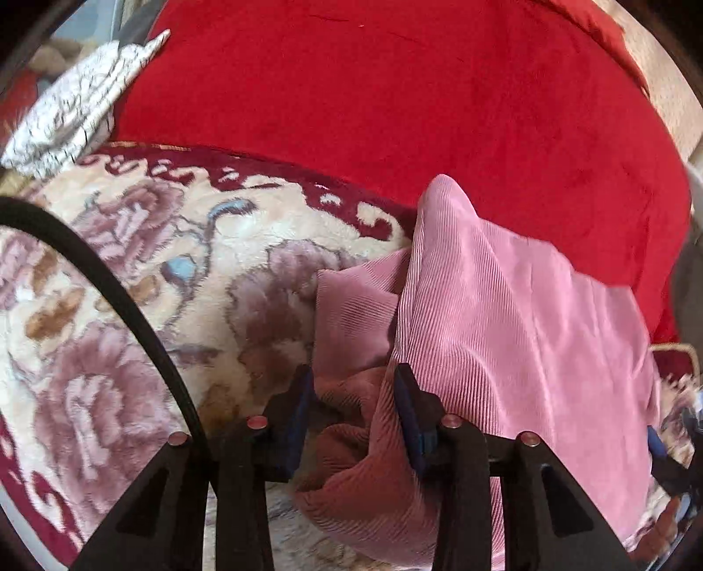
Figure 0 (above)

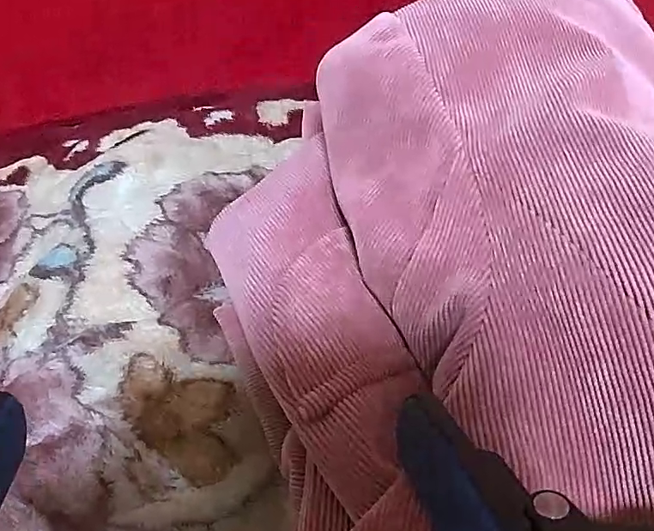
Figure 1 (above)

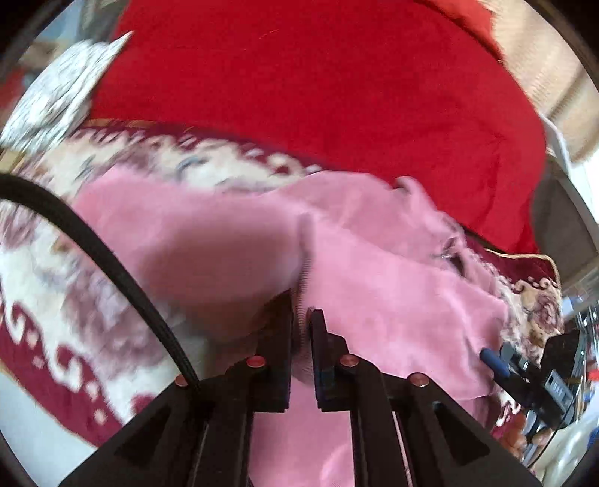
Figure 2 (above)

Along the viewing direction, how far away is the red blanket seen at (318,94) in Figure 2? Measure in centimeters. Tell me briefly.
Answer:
It's 32.2 cm away.
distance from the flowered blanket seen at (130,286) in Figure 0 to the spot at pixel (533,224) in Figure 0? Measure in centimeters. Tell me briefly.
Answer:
About 44.0 cm apart.
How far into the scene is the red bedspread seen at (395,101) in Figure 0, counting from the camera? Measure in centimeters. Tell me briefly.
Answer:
25.9 cm.
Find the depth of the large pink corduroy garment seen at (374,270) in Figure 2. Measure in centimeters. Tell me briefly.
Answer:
I'd say 18.4 cm.
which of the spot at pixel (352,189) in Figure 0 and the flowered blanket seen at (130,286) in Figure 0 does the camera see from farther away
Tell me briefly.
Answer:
The spot at pixel (352,189) in Figure 0 is further away.
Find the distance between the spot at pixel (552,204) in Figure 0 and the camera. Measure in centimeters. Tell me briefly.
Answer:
Depth: 28.6 cm.
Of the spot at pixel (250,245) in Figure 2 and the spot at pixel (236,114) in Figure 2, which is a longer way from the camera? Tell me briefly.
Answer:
That's the spot at pixel (236,114) in Figure 2.
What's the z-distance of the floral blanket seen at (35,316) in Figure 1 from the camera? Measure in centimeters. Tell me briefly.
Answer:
Maybe 21.2 cm.
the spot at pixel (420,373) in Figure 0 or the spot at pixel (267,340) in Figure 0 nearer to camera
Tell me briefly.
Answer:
Pretty sure it's the spot at pixel (420,373) in Figure 0.
